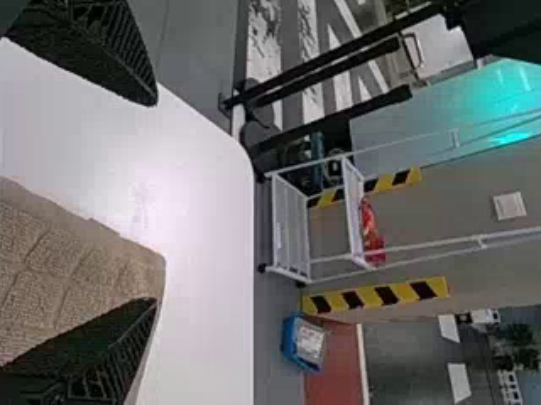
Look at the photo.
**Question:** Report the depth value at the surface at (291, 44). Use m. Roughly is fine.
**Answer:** 3.0

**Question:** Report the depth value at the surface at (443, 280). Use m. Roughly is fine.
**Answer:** 1.7

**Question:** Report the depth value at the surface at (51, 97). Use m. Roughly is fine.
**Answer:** 0.3

